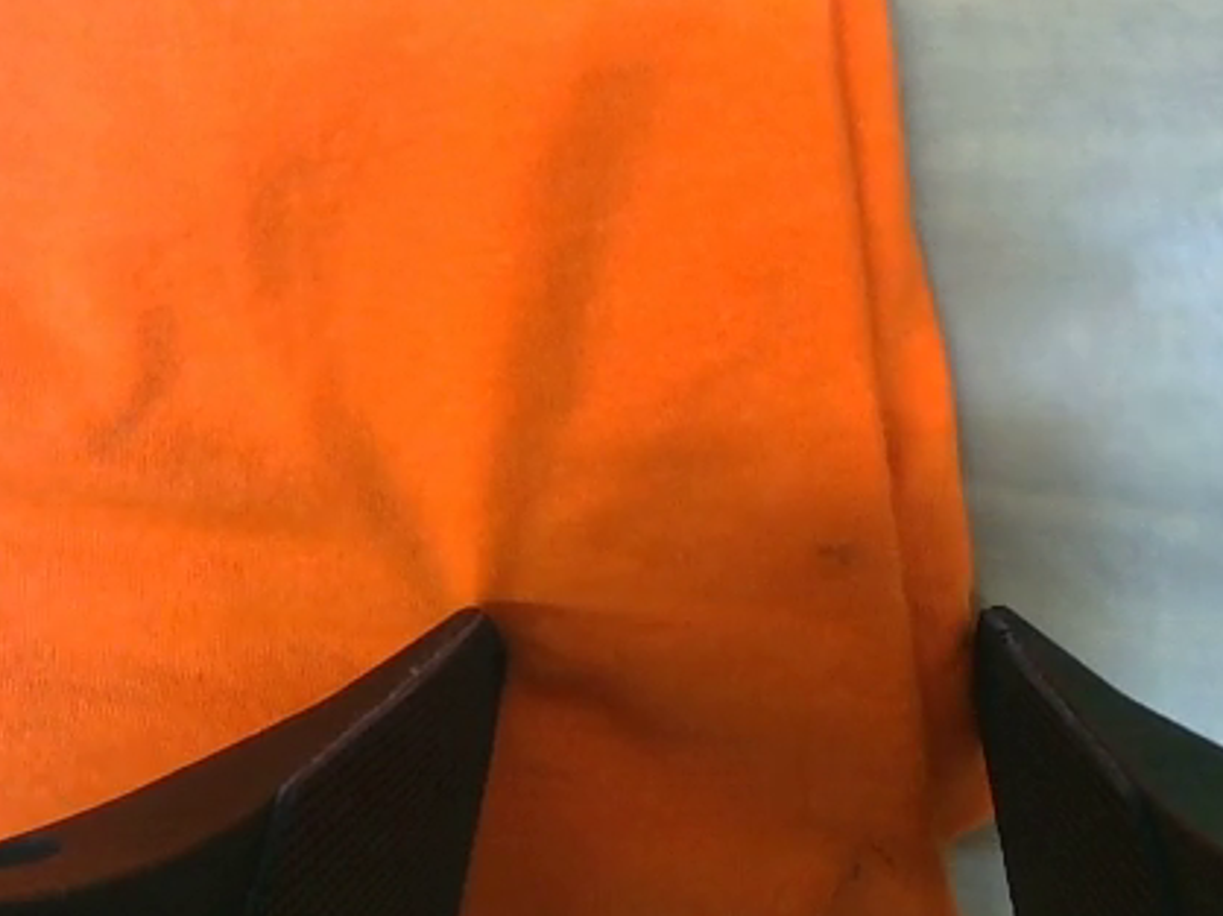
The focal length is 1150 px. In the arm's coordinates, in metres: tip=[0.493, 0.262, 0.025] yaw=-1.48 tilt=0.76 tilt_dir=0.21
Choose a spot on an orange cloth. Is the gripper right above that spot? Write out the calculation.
Orange cloth: pixel (370, 188)
Where the gripper would land: (730, 637)
Offset right in the picture ~ -0.045 m
Offset up in the picture ~ 0.058 m
Picture right, in the arm's axes = (cos(yaw), sin(yaw)) = (cos(-1.48), sin(-1.48)) = (0.091, -0.996)
Picture up, in the arm's axes = (-sin(yaw), cos(yaw)) = (0.996, 0.091)
Move = offset right * picture right + offset up * picture up = -0.045 * (0.091, -0.996) + 0.058 * (0.996, 0.091) = (0.054, 0.050) m
Target = tip + move = (0.493, 0.262) + (0.054, 0.050) = (0.547, 0.312) m
Distance to move = sqrt(0.054**2 + 0.050**2) = 0.074 m
Lined up (within 0.02 m)? 0.074 >= 0.02, so no
